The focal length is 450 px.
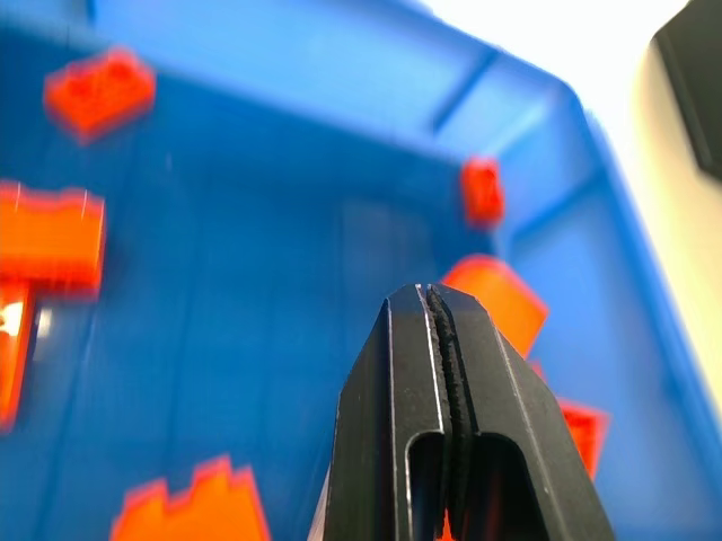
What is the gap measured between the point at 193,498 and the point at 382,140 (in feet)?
0.499

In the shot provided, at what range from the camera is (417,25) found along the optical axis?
16.1 cm

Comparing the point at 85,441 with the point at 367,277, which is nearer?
the point at 85,441

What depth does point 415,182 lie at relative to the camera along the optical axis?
0.650 ft

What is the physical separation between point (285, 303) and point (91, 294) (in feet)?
0.187

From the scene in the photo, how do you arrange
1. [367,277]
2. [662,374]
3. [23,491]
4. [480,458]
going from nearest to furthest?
1. [480,458]
2. [23,491]
3. [662,374]
4. [367,277]

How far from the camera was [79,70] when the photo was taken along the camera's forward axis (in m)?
0.146

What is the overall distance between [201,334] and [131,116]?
0.080 metres

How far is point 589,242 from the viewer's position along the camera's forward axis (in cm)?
16.7

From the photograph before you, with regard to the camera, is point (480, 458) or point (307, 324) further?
point (307, 324)

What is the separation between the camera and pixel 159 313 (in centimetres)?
13.1

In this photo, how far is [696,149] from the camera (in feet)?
1.095

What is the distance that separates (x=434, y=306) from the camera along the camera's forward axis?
3.15 inches

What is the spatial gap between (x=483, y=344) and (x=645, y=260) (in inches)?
4.27

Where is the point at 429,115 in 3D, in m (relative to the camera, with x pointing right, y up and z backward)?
(0.032, 0.068, -0.195)

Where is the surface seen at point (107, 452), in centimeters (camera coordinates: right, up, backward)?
(-6.2, -4.6, -11.1)

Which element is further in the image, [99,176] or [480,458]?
[99,176]

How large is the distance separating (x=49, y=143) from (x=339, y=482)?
13.9 cm

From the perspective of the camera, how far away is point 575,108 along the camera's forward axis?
0.183 metres

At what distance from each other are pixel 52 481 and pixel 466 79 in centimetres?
19.3

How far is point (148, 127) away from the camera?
0.498ft

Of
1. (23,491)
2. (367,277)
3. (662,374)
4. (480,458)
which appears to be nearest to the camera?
(480,458)

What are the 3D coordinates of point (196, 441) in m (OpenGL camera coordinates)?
(-0.042, -0.046, -0.118)
